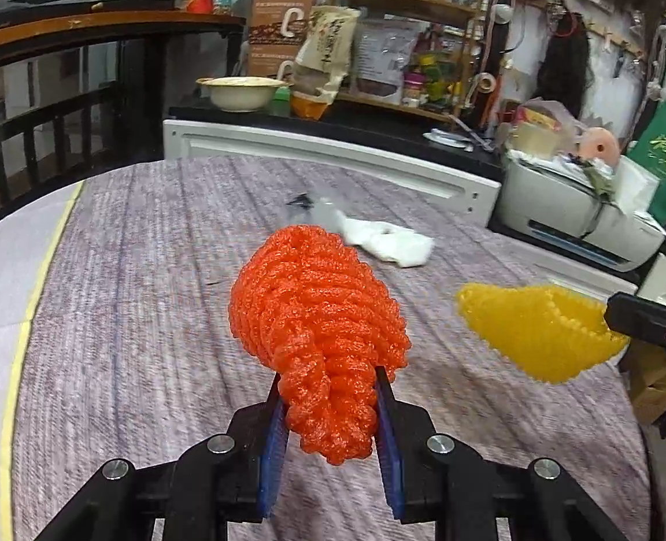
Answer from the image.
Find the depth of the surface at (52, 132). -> 36.1 in
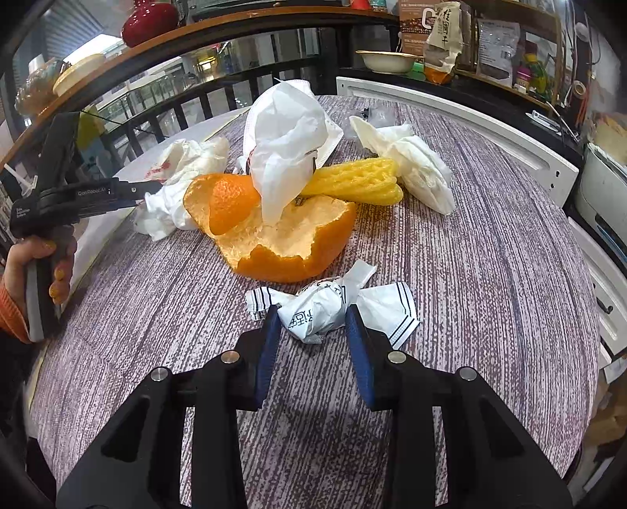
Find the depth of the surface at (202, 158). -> 8.0 in
